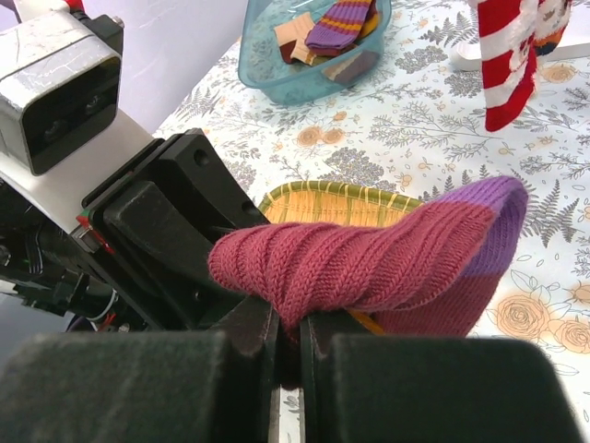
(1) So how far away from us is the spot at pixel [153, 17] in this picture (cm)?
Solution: The distance between the lens and the spot at pixel [153, 17] is 71.6 cm.
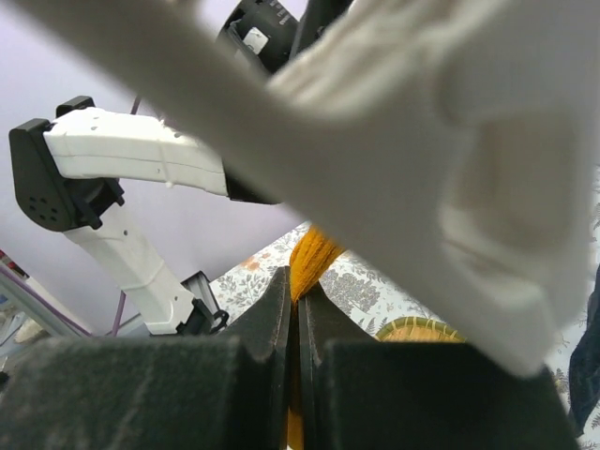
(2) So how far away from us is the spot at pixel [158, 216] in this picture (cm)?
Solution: The distance between the lens and the spot at pixel [158, 216] is 79.6 cm.
